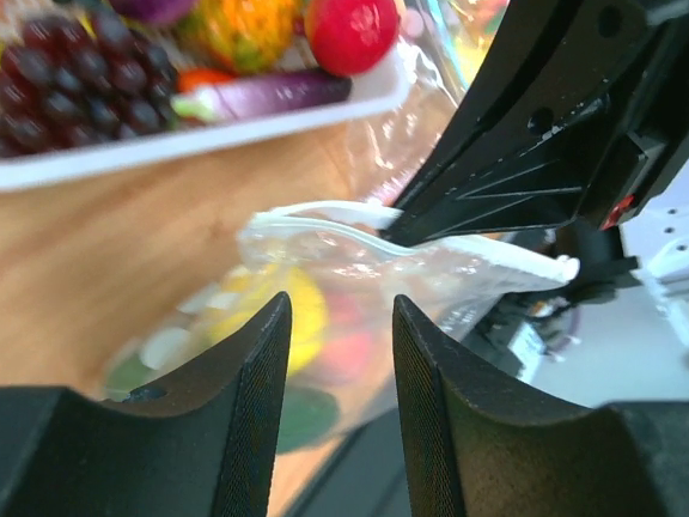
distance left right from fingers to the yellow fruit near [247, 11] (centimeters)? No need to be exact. 7 centimeters left.
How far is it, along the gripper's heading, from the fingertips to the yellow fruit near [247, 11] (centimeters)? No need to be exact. 27 centimeters.
